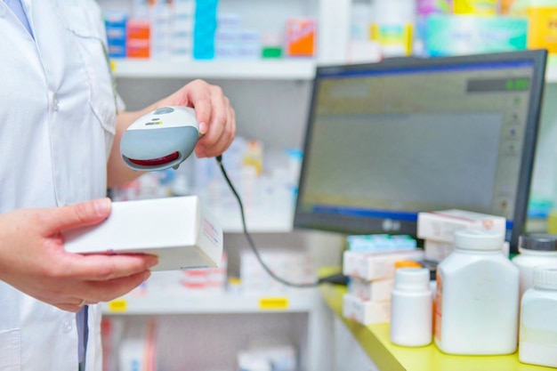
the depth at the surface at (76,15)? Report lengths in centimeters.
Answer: Somewhere near 120.0 cm.
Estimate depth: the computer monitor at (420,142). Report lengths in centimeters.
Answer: It's roughly 137.3 cm from the lens.
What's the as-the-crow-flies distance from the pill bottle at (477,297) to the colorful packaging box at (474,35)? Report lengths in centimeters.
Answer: Around 64.7 cm, point to point.
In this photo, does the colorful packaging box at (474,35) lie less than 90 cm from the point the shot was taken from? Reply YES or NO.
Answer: NO
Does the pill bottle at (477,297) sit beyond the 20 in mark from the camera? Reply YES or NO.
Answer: YES
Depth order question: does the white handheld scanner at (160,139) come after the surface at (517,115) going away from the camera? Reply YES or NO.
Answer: NO
